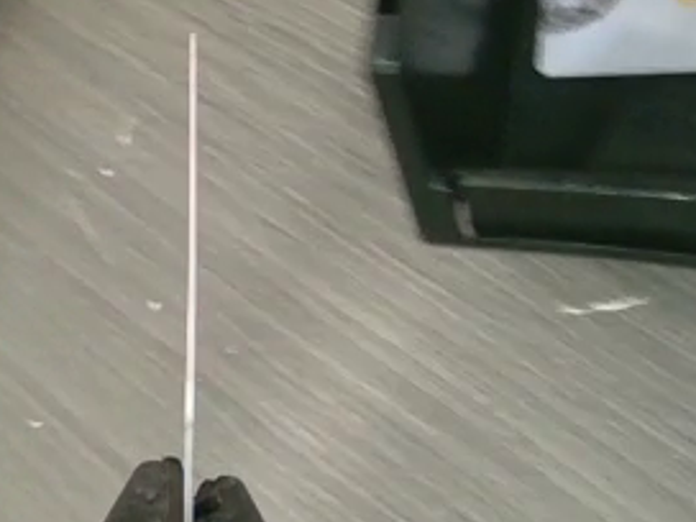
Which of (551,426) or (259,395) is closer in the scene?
(551,426)

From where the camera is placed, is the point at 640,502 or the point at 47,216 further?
the point at 47,216

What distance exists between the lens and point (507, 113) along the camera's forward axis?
1.112 feet

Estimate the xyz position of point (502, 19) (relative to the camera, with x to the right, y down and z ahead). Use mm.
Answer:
(43, -68, 328)

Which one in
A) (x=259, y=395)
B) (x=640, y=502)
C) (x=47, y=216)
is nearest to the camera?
(x=640, y=502)

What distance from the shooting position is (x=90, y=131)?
417 millimetres

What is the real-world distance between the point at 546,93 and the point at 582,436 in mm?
100

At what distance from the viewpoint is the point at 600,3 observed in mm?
327

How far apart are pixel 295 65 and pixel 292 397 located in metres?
0.11

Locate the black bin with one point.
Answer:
[679,175]

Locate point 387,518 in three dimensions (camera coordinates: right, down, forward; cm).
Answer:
(1.2, 8.2, 35.1)

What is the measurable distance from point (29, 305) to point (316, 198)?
0.13 m

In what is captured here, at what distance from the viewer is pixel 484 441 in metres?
0.34

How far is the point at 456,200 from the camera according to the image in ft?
1.00

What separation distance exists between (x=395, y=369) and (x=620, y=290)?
0.07 m

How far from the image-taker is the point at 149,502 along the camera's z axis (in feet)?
0.40

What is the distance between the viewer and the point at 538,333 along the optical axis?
0.34 m

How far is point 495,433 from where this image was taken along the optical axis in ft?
1.11

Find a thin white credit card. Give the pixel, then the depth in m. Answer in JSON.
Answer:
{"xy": [193, 239], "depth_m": 0.387}
